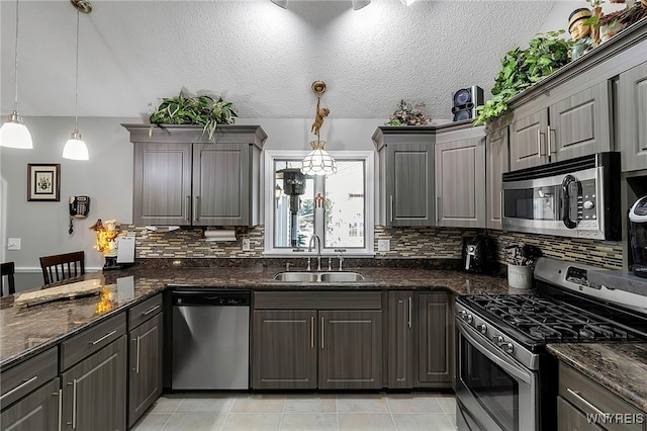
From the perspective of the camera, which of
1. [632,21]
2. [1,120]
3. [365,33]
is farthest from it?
[1,120]

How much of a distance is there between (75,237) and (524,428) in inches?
153

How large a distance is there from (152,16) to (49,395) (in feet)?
8.38

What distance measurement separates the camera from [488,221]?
2.50 metres

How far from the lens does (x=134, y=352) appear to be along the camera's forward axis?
6.69ft

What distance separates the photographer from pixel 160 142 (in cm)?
286

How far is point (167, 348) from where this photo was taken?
2.46m

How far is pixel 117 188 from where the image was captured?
322 centimetres

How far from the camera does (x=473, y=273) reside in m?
2.88

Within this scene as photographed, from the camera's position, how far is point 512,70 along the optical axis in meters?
2.17

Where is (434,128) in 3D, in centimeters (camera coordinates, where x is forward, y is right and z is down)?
(284, 99, -78)

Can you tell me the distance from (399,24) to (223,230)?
236cm

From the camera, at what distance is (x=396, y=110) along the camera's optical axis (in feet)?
10.1

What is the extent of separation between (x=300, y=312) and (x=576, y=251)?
196cm

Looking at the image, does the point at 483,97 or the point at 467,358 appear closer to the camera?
the point at 467,358

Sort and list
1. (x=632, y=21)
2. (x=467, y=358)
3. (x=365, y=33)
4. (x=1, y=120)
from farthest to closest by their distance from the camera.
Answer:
(x=1, y=120), (x=365, y=33), (x=467, y=358), (x=632, y=21)

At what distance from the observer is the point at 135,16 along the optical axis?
2.45 meters

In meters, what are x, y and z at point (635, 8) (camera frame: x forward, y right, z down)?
(1.42, 1.39, -0.92)

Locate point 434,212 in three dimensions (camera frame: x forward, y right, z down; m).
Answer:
(2.85, 1.00, -0.02)

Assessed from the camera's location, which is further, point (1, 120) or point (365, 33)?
point (1, 120)

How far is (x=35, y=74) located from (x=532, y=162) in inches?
160

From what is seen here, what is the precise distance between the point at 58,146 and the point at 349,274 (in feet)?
10.5

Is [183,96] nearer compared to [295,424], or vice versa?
[295,424]
